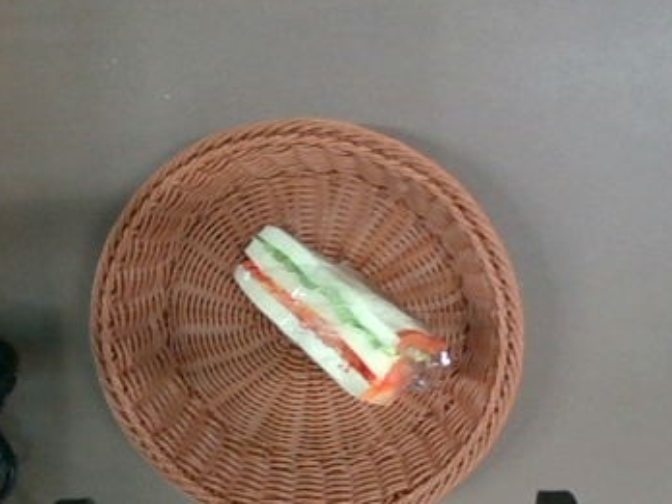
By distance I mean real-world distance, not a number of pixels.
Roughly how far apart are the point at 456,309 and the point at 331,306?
11.5cm

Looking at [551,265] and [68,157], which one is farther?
[68,157]

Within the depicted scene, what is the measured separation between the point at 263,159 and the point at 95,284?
5.54 inches

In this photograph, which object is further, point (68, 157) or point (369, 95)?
point (68, 157)

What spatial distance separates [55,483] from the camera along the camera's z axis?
620mm

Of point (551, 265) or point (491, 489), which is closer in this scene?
point (551, 265)

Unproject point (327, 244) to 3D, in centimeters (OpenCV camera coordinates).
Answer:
(-0.5, -0.5, 54.2)

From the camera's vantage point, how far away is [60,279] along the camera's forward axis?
586mm

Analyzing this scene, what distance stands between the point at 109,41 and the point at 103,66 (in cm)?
1.8

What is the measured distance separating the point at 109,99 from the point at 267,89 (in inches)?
4.51

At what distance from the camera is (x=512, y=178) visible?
525 mm

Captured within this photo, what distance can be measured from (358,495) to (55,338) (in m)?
0.259

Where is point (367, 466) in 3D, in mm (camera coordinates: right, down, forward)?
(25, 161, 563)

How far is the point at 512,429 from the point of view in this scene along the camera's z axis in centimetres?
56.0

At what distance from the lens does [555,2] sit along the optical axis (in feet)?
1.637

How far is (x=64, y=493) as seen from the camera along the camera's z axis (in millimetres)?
620

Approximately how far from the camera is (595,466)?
557 millimetres

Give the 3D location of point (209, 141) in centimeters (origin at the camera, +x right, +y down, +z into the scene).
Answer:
(-8.0, -7.1, 49.5)

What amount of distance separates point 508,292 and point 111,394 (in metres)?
0.283

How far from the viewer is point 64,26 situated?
55.0 centimetres

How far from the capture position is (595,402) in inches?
21.57
